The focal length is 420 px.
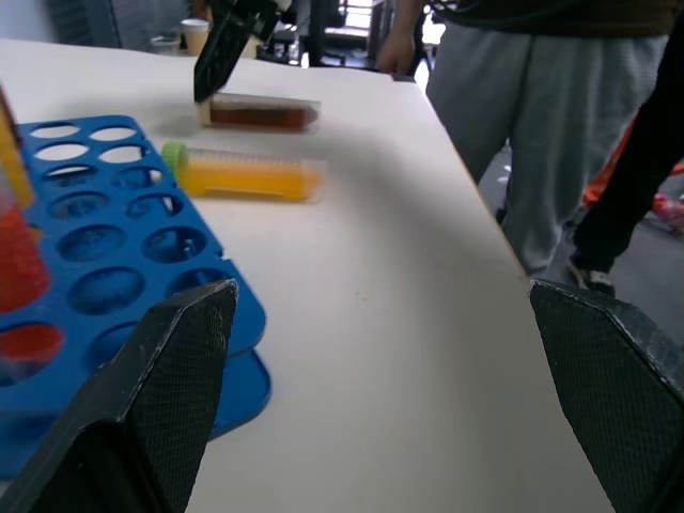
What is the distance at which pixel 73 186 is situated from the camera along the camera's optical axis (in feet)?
0.727

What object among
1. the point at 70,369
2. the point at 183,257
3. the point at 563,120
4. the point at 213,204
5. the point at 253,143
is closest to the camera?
the point at 70,369

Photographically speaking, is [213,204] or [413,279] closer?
[413,279]

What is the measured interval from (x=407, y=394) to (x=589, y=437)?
11.7 centimetres

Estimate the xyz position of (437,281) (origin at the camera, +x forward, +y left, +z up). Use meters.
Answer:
(0.255, -0.058, -0.014)

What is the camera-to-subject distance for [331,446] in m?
0.167

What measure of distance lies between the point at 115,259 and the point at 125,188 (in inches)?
3.05

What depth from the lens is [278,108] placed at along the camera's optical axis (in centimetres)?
40.5

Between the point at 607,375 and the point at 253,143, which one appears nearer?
the point at 607,375

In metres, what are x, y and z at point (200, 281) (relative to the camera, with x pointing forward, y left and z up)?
(0.178, 0.059, -0.010)

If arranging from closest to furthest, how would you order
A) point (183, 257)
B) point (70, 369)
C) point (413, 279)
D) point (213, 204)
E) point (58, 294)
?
point (70, 369), point (58, 294), point (183, 257), point (413, 279), point (213, 204)

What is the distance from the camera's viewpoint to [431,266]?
0.267 m

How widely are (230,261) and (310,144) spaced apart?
0.242 m

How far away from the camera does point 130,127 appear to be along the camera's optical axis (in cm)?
28.8

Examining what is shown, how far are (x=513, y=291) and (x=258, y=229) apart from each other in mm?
167

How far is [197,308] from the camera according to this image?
0.256ft

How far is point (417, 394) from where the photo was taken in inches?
7.44

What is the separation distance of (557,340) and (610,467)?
0.025 meters

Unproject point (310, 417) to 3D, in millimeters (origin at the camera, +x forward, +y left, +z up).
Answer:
(177, 13, -67)

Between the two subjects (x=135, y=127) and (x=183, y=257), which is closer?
(x=183, y=257)

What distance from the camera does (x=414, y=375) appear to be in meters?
0.198

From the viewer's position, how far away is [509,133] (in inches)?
33.29

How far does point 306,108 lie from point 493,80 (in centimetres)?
52.5
